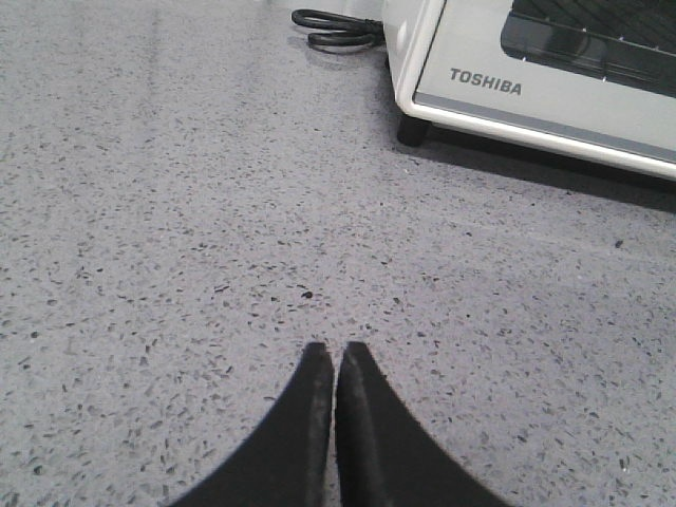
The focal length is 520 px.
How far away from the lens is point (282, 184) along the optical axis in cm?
25.4

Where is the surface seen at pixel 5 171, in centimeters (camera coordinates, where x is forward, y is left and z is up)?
(21.6, 13.8, 2.4)

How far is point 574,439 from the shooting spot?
0.17 metres

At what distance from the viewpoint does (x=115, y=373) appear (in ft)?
0.50

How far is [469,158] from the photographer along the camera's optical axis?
32.0 centimetres

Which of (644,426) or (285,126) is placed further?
(285,126)

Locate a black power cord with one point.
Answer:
(335, 30)

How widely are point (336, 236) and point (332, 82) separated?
19.2 cm

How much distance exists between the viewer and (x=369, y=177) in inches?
10.91

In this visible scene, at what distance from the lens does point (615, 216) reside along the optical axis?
29.7cm

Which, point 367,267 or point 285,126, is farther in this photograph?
point 285,126

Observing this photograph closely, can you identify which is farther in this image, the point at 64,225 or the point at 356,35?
the point at 356,35

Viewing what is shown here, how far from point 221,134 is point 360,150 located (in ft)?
0.26

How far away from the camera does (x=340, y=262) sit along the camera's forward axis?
213mm

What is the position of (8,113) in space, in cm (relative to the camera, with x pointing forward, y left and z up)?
(25.3, 16.0, 5.6)

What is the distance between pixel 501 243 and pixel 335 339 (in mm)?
111

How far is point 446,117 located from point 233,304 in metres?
0.16

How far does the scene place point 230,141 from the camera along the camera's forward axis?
0.914ft
